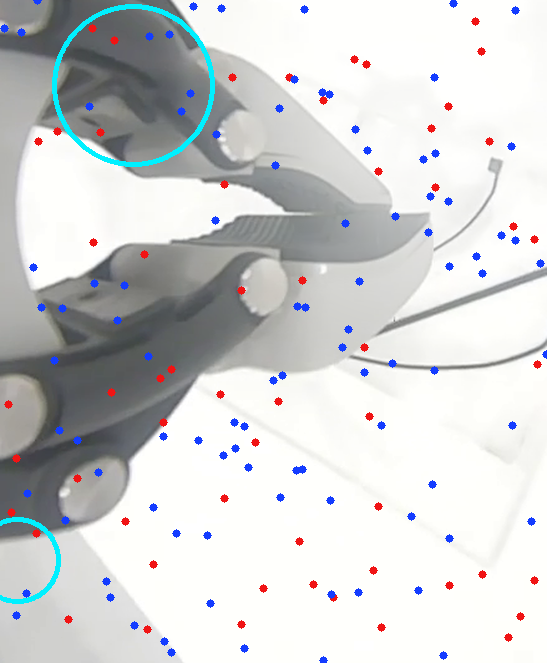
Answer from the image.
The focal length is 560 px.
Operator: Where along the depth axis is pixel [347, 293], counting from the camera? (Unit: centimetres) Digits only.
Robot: 8.7
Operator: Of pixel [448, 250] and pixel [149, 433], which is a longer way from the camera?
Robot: pixel [448, 250]
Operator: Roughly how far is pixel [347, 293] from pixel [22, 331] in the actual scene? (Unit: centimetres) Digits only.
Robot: 4.2
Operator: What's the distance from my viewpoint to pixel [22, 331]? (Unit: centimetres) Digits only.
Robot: 7.0
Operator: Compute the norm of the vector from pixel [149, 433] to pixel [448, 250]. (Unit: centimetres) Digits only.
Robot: 11.1
